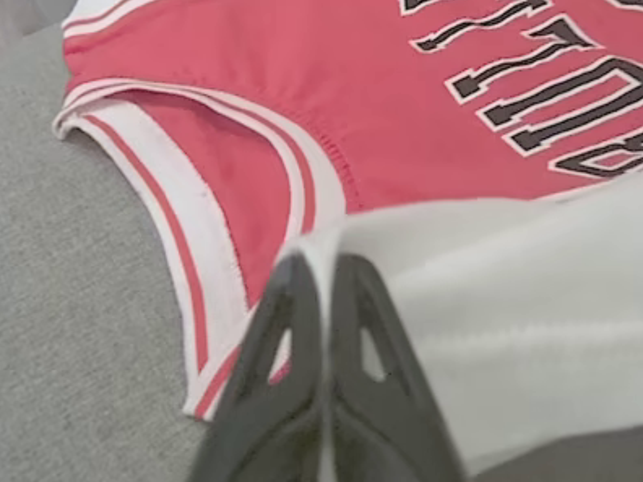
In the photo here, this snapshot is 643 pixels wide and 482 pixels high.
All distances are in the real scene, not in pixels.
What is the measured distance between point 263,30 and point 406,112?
8.5cm

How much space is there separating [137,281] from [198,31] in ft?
0.433

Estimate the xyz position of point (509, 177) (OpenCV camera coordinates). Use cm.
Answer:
(6.1, -2.1, 25.7)

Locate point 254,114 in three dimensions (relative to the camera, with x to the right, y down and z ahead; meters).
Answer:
(-0.024, -0.046, 0.288)

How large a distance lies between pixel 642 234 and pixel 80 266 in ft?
0.619

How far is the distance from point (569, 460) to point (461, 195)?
3.45 inches

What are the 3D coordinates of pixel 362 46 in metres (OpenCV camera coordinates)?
(0.016, -0.077, 0.313)

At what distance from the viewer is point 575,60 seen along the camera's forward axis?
11.30 inches

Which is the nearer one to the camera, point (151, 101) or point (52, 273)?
point (52, 273)

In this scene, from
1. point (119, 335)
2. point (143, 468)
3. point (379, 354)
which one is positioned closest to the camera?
point (379, 354)

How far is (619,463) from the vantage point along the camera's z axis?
204mm

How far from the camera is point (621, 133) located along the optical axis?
0.865ft

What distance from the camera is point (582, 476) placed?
203 mm

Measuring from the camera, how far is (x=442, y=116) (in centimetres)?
28.1

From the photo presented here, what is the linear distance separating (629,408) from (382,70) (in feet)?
0.642

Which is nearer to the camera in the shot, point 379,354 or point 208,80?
point 379,354

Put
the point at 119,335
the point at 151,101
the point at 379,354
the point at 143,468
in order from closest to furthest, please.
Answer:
the point at 379,354 < the point at 143,468 < the point at 119,335 < the point at 151,101

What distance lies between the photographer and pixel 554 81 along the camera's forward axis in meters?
0.283

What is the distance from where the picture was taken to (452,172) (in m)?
0.262

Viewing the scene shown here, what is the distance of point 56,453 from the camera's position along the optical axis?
222 millimetres

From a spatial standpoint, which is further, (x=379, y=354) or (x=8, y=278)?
(x=8, y=278)

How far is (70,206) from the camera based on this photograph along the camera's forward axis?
28.4cm

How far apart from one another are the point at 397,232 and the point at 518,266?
20mm
